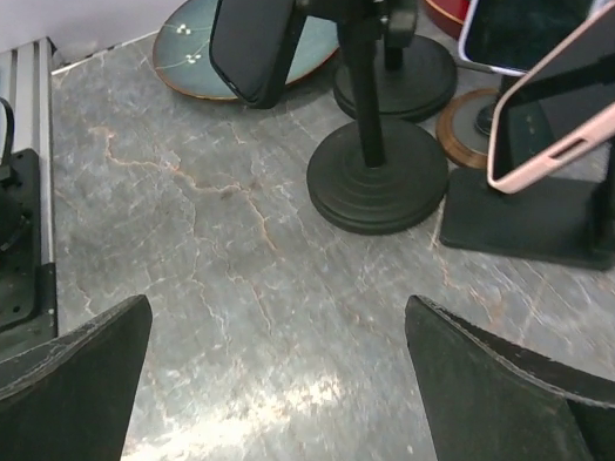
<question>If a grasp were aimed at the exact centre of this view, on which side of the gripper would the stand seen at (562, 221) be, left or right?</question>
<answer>Right.</answer>
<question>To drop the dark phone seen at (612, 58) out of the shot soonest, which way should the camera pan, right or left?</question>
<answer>Left.</answer>
